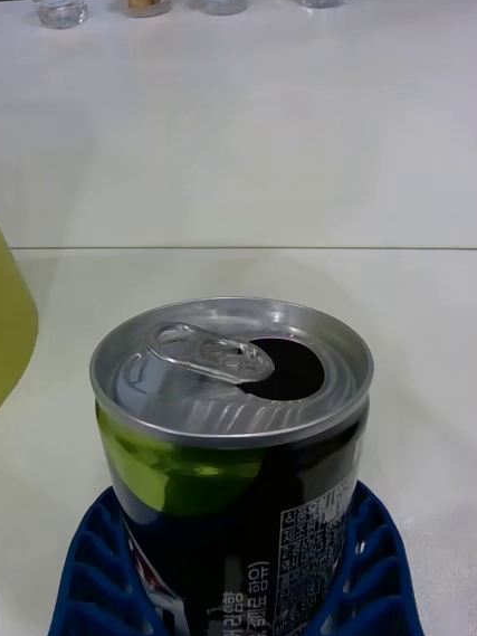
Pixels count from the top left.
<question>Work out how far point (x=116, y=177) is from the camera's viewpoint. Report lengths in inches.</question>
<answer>Estimated at 14.2 in.</answer>
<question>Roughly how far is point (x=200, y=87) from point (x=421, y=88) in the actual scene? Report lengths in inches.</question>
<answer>The distance is about 8.5 in.</answer>
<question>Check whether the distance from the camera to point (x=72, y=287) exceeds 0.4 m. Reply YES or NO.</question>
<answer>NO</answer>
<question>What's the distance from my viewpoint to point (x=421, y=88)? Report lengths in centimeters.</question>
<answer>Estimated at 42.0 cm.</answer>
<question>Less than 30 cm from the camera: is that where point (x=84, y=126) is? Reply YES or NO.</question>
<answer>NO</answer>
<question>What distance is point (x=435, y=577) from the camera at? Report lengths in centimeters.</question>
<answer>16.4 cm.</answer>
